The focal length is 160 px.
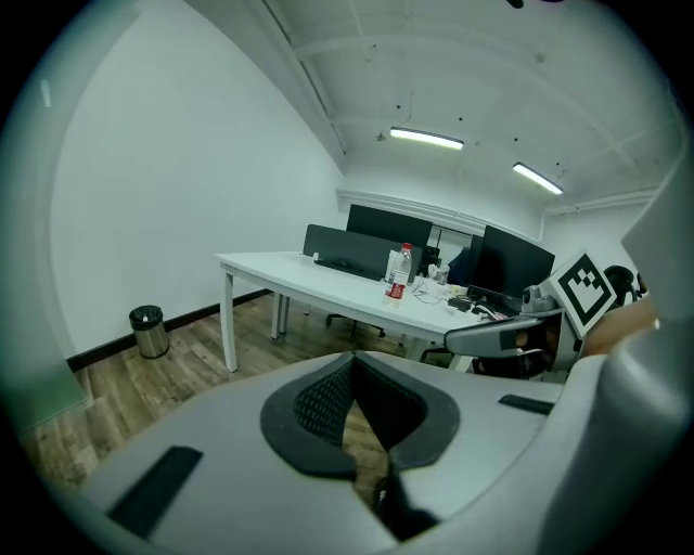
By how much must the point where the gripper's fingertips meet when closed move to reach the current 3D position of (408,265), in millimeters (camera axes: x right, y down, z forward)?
(193, -85, 423)

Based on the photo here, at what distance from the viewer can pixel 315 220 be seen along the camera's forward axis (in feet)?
9.342

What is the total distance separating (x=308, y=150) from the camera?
2.064 metres

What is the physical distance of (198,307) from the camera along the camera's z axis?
3.838 feet

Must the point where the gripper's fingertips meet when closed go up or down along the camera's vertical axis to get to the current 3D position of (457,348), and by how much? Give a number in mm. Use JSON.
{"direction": "down", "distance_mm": 22}

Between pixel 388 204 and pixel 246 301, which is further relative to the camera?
pixel 388 204

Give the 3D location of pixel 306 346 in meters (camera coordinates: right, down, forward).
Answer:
(-0.366, 0.627, 1.333)

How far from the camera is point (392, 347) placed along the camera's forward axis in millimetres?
1590

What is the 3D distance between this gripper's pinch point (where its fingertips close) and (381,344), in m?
1.681

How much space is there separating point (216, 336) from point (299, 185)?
212.1 cm

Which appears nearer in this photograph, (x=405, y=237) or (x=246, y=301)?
(x=405, y=237)

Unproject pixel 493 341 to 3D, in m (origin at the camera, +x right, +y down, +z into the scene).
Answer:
(0.134, 0.063, 0.115)

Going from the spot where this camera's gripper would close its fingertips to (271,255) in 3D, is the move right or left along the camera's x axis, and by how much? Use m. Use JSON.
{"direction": "left", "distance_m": 0.517}

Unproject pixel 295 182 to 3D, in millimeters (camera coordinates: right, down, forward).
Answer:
(-731, -1270, 2034)

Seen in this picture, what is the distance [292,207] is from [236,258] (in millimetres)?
1657

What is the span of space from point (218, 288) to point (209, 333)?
0.459 metres

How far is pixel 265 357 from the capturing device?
107.1 cm

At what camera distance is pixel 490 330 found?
0.120 meters

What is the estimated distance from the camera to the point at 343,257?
3.637 ft

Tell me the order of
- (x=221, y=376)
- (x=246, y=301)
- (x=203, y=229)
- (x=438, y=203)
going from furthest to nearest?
(x=438, y=203) > (x=246, y=301) > (x=203, y=229) > (x=221, y=376)

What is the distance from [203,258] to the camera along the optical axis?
1.129 metres

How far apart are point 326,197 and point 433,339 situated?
3.184m

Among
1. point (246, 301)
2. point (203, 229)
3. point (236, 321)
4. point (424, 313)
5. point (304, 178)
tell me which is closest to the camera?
point (424, 313)

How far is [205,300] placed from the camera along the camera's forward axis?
1.232 metres

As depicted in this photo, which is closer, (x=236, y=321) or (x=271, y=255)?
(x=271, y=255)

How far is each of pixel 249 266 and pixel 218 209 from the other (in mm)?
981

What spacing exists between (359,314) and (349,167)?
13.409 ft
